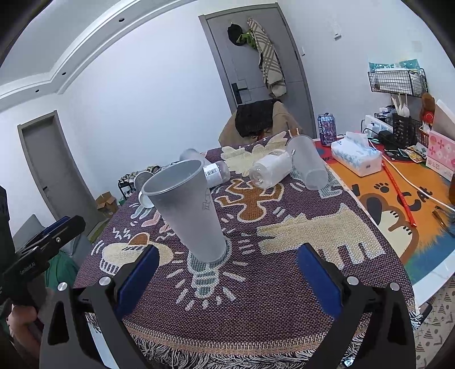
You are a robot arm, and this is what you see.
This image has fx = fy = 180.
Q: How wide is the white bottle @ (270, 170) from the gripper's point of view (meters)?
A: 0.069 m wide.
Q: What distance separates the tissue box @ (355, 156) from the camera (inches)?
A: The camera is 12.8 in from the tissue box @ (355, 156).
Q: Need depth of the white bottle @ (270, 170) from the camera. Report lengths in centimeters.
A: The depth is 37.2 cm.
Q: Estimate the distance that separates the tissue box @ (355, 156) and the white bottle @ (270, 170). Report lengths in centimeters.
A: Somewhere around 21.9 cm.
